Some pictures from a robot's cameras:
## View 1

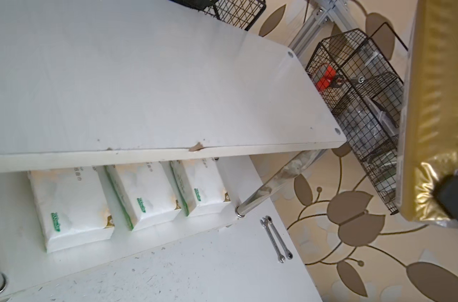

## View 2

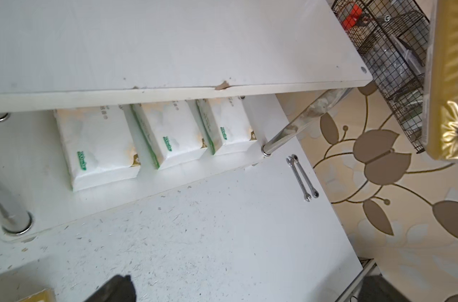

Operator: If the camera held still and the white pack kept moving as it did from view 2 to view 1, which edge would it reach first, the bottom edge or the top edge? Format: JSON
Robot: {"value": "the bottom edge"}
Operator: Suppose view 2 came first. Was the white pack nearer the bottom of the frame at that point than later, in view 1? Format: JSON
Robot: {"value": "no"}
